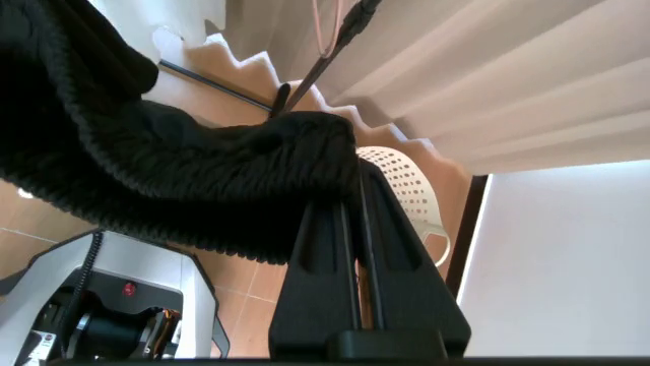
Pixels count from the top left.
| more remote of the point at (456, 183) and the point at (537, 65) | the point at (456, 183) |
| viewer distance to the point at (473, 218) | 57 inches |
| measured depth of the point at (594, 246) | 39 inches |
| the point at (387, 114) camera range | 48 inches |
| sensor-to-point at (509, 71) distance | 31 inches |
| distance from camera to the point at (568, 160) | 44 inches |
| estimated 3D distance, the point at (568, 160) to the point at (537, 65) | 22 inches |
